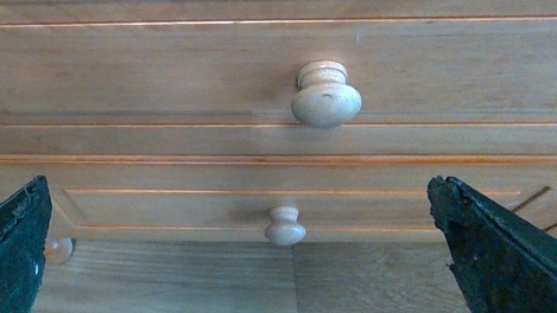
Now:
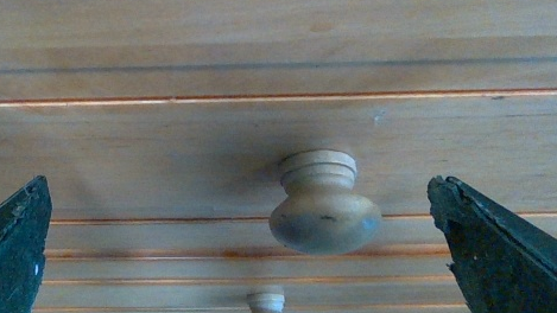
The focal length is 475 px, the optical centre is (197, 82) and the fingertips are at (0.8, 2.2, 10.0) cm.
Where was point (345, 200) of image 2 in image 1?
[338, 86]
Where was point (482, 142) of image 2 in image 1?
[426, 56]
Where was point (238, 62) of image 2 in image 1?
out of view
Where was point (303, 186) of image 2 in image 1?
[311, 81]
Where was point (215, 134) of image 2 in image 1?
[258, 47]
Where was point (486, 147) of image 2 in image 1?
[429, 60]
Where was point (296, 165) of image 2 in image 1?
[308, 70]
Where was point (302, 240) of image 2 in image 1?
[311, 113]
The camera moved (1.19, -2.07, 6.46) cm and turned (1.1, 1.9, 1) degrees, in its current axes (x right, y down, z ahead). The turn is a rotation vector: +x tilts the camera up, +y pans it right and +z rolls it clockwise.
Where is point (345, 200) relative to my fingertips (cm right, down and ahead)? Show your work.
In image 1: (338, 86)
Lens distortion: small
Without the rotation = (338, 86) rotated by (-1.1, -1.9, -1) degrees = (321, 93)
Parallax in y = 93 - 200 = -107 px
Pixels from centre = 93 - 82 = 11 px
Depth = (focal length * move down - pixels from centre * move ahead) / parallax = (475 * (-2.07) - 11 * 6.46) / (-107) = (-983.25 - 71.06) / (-107) = -1054.31 / (-107) = 9.9 cm
Right of the camera = (x - centre x) * depth / focal length = (345 - 197) * 9.9 / 475 = 3.1 cm
Down from the camera = (y - centre y) * depth / focal length = (200 - 82) * 9.9 / 475 = 2.5 cm
Offset = (right, down, depth) - fingertips = (3.1, 2.5, 9.9) - (0.8, 2.2, 10.0) = (2.3, 0.3, -0.1) cm
Would closing now pinch that exact spot? maybe
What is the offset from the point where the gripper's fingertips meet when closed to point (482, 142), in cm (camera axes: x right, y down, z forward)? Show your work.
In image 1: (426, 56)
Lens distortion: small
Without the rotation = (426, 56) rotated by (-1.1, -1.9, -1) degrees = (406, 62)
Parallax in y = 62 - 142 = -80 px
Pixels from centre = 62 - 82 = -20 px
Depth = (focal length * move down - pixels from centre * move ahead) / parallax = (475 * (-2.07) - (-20) * 6.46) / (-80) = (-983.25 - (-129.2)) / (-80) = -854.05 / (-80) = 10.7 cm
Right of the camera = (x - centre x) * depth / focal length = (482 - 197) * 10.7 / 475 = 6.4 cm
Down from the camera = (y - centre y) * depth / focal length = (142 - 82) * 10.7 / 475 = 1.4 cm
Offset = (right, down, depth) - fingertips = (6.4, 1.4, 10.7) - (0.8, 2.2, 10.0) = (5.6, -0.8, 0.7) cm
Would closing now pinch that exact spot? no
